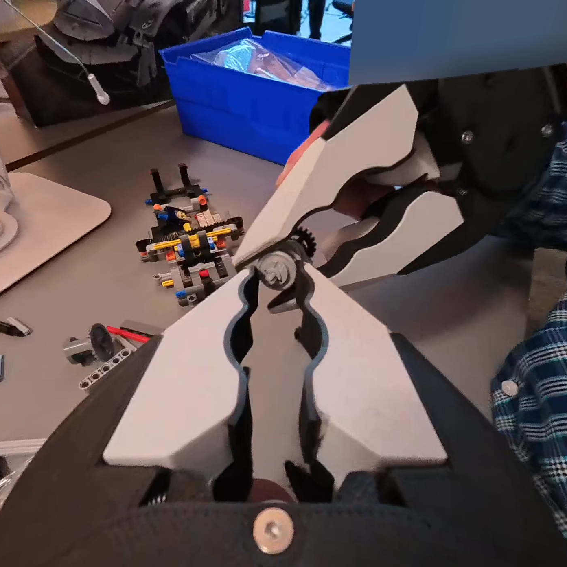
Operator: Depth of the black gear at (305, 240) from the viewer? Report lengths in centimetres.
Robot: 16.9 cm
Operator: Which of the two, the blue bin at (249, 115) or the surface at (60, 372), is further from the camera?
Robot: The blue bin at (249, 115)
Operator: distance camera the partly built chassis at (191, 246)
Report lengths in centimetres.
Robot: 29.7 cm
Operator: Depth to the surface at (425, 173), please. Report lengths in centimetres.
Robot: 16.6 cm
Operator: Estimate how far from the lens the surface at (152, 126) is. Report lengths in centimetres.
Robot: 52.3 cm
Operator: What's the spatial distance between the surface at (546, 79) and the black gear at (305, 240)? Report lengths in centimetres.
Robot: 12.4 cm
